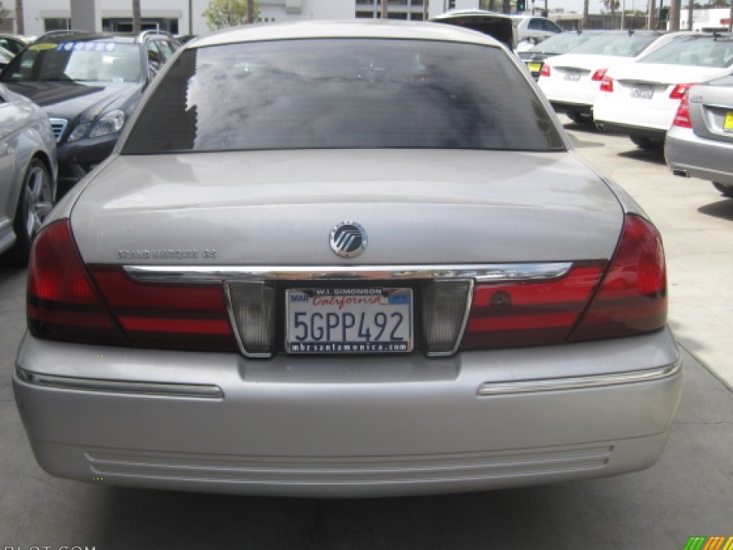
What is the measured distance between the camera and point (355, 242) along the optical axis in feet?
7.71

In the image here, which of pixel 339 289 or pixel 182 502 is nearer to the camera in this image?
pixel 339 289

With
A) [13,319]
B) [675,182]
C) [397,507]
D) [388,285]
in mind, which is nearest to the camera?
[388,285]

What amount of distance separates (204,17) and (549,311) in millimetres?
57672

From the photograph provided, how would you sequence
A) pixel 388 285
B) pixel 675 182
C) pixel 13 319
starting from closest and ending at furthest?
pixel 388 285, pixel 13 319, pixel 675 182

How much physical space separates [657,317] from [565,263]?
364mm

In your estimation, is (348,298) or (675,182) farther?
(675,182)

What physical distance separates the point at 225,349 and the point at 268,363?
12cm

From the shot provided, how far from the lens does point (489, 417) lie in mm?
2378

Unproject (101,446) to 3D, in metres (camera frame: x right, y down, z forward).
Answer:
(-0.69, 0.45, 2.43)

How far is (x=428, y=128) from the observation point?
10.7 ft

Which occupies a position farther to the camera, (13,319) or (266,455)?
(13,319)

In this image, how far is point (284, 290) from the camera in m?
2.39

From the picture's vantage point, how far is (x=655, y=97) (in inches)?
421

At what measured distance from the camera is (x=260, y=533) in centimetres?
298

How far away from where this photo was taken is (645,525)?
121 inches

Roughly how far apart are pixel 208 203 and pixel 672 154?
639 cm

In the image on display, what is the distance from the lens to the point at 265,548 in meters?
2.89

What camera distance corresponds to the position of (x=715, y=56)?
11027 millimetres

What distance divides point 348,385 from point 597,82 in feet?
38.9

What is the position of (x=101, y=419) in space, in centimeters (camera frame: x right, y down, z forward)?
(-68, 37, 240)

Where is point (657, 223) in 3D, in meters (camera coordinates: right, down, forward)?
(2.40, -0.42, 7.71)

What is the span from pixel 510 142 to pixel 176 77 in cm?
134
